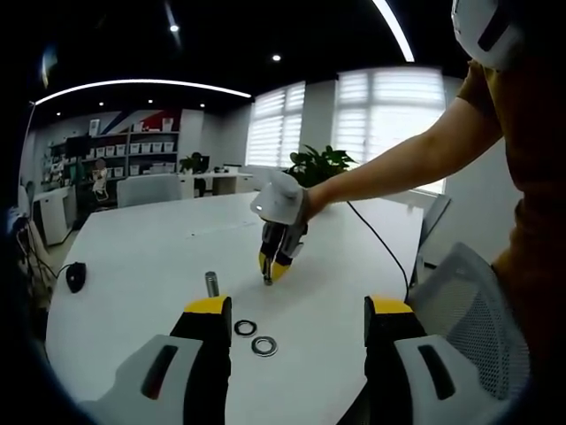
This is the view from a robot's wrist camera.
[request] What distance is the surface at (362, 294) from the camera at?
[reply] 35 cm
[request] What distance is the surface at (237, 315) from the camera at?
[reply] 27 cm
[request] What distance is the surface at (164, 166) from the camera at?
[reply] 382 cm
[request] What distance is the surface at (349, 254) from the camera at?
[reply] 54 cm
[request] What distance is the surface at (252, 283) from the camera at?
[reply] 36 cm
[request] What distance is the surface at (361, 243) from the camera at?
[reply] 63 cm
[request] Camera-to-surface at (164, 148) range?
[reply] 369 cm
